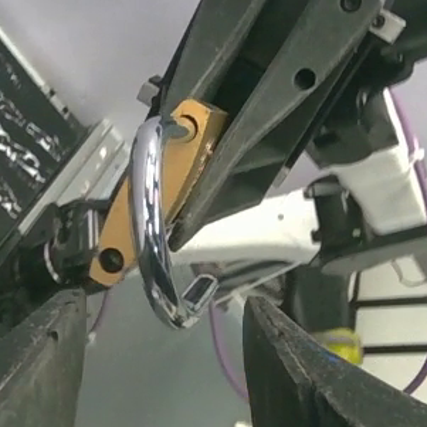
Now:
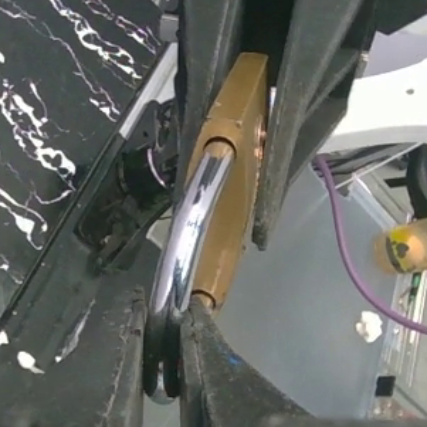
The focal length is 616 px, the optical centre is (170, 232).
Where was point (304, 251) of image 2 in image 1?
[184, 359]
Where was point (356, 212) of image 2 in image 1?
[233, 327]
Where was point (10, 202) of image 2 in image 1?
out of view
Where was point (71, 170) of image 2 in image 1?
out of view
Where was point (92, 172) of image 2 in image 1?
out of view
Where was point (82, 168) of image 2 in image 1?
out of view
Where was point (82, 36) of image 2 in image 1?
out of view
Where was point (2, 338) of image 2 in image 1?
out of view
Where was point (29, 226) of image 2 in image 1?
out of view
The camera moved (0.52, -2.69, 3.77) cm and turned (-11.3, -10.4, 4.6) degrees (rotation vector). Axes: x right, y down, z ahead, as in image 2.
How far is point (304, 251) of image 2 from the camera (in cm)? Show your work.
In image 1: (184, 359)
Lens distortion: small
With the camera's turn undone = (184, 359) rotated by (11.3, 10.4, -4.6) degrees = (302, 231)
Shift in y = 231 - 251 = -20 px
Pixels from centre = 231 - 232 = -1 px
Depth = (focal length * move down - pixels from centre * move ahead) / shift = (616 * (-2.69) - (-1) * 3.77) / (-20) = (-1657.04 - (-3.77)) / (-20) = -1653.27 / (-20) = 82.7 cm
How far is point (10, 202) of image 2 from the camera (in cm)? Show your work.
In image 1: out of view, so can't triangulate
Depth ≈ 55.9 cm
